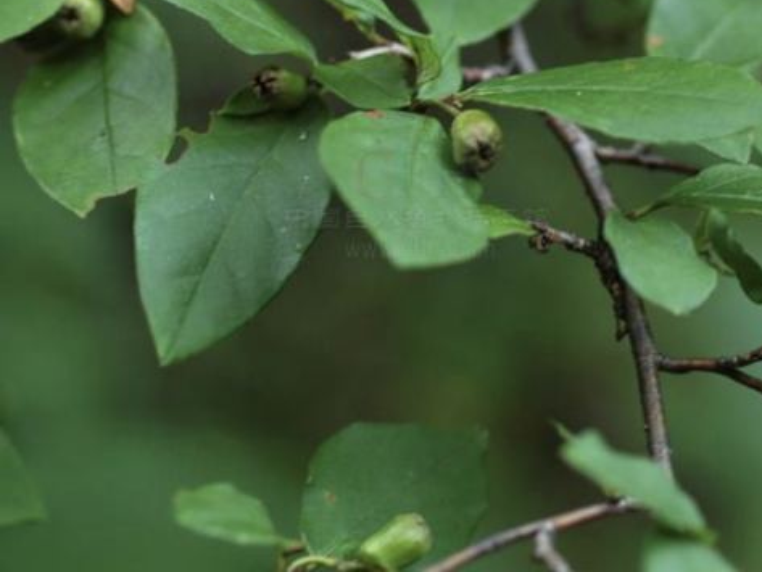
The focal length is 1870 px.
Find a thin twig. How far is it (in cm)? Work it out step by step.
Position in the image: (609, 266)
Edge pixels: (519, 24), (670, 469)
Span in the image = sqrt((670 - 519)^2 + (469 - 24)^2) = 470 px
True span: about 6.3 cm
Depth = focal length * true span / span in the image = 1870 * 6.3 / 470 = 25.1 cm
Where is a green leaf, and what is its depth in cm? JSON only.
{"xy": [641, 97], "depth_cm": 23.7}
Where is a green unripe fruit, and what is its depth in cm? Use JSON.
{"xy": [397, 543], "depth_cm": 23.5}
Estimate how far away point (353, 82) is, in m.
0.254
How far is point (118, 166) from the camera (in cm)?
26.1
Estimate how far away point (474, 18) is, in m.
0.305
